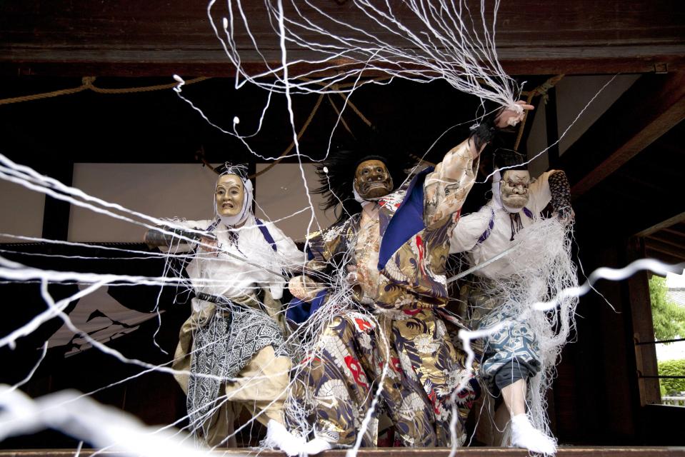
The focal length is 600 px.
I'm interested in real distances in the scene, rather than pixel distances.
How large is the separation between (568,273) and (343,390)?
3.83 feet

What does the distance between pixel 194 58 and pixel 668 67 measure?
184cm

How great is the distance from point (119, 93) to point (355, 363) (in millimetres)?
2659

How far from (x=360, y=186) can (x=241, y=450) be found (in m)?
1.32

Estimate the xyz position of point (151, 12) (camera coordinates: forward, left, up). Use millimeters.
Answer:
(2361, 752, 849)

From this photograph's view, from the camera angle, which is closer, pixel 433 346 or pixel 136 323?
pixel 433 346

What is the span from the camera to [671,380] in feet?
33.7

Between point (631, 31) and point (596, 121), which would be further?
point (596, 121)

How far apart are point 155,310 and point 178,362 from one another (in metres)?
1.02

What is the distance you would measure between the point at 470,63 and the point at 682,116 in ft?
3.19

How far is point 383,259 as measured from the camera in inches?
94.7

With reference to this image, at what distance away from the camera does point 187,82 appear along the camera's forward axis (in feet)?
8.29

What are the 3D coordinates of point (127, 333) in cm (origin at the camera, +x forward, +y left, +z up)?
(402, 144, -70)

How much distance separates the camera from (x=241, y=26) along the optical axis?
2.37m

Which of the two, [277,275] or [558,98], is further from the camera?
[558,98]

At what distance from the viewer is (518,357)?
2.37 metres

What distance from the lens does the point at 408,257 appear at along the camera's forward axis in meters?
2.45

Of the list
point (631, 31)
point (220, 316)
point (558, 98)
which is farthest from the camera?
point (558, 98)

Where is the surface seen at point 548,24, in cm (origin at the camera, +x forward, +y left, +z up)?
(235, -81, 80)

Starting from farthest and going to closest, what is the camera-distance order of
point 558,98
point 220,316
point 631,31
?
point 558,98 → point 220,316 → point 631,31

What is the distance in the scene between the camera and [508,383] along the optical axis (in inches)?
91.9

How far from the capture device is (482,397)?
304 centimetres

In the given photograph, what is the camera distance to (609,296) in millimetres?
4281
